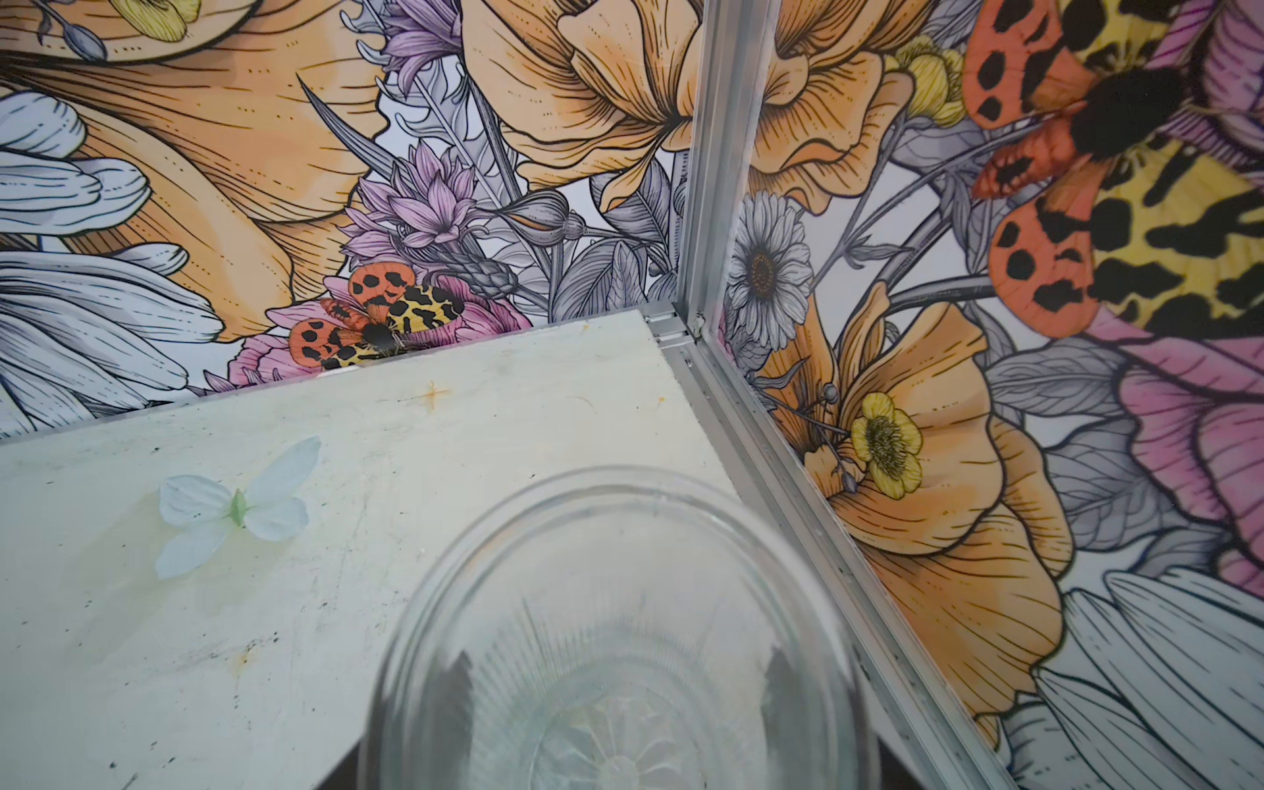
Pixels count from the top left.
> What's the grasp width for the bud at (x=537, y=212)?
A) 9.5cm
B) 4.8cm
B)
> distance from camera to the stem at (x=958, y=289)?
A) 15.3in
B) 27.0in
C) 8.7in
C)
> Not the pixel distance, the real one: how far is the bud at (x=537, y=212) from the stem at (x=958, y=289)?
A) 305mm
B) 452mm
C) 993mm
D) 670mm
A)
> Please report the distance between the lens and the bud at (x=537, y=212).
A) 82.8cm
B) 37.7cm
B)
